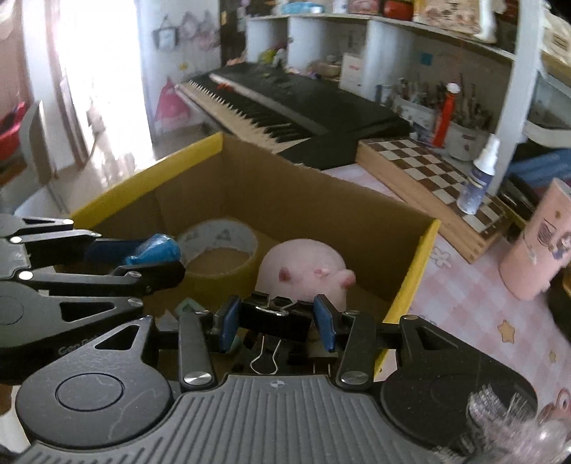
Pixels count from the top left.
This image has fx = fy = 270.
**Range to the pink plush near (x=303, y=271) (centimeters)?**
Looks like 17.5cm.

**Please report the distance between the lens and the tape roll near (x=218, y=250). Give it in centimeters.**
The depth is 30.5cm.

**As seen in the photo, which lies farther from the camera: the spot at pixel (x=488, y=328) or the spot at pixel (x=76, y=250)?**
Probably the spot at pixel (x=488, y=328).

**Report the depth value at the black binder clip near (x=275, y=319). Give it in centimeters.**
Around 13.0cm.

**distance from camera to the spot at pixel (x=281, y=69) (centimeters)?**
Approximately 86.1cm.

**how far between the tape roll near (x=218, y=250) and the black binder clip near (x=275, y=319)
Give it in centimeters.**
My estimate is 18.8cm.

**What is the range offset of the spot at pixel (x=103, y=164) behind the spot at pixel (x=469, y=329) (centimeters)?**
About 178.8cm further away.

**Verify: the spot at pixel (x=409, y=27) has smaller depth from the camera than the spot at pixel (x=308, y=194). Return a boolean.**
False

